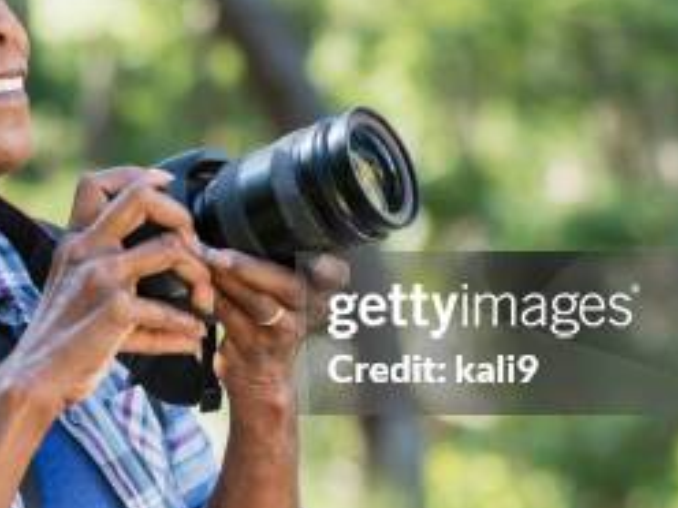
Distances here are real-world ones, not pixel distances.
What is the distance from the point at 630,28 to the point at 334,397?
12849 mm

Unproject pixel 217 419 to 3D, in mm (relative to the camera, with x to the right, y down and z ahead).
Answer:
(-400, 544, 7752)

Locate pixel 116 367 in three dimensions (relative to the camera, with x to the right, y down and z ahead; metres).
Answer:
(-0.20, 0.10, 2.10)

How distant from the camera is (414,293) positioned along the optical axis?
2.88m

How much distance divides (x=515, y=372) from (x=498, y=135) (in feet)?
57.3

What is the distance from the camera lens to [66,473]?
1.99 meters

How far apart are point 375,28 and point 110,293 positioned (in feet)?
50.2

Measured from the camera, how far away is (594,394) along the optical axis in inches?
122

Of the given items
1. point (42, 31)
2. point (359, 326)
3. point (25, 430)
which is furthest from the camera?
point (42, 31)

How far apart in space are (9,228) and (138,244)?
362 millimetres

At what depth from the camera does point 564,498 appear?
16479 mm

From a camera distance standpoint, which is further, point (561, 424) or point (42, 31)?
point (42, 31)

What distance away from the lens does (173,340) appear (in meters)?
1.88

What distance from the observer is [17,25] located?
201 centimetres

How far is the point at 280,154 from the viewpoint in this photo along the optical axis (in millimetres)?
1979

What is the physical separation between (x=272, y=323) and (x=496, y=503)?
45.9ft

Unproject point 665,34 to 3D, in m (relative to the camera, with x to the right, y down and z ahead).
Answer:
(2.07, -1.40, 15.06)

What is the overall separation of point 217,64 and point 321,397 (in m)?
15.5

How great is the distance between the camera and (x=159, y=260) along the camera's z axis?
1849mm

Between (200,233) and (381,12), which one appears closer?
(200,233)

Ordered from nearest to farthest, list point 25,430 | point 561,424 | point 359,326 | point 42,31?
point 25,430 < point 359,326 < point 561,424 < point 42,31

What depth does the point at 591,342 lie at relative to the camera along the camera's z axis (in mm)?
3075

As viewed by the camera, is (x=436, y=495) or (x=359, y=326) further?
(x=436, y=495)
